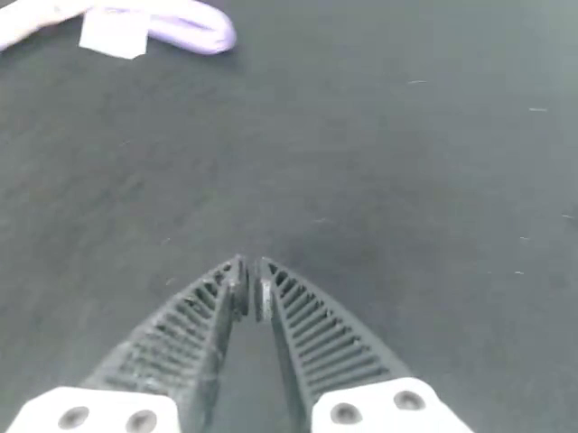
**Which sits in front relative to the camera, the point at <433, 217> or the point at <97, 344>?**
point at <97, 344>

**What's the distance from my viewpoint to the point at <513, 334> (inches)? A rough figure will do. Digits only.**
9

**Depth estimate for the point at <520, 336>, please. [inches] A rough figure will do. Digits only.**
9

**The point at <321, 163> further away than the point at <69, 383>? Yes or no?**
Yes

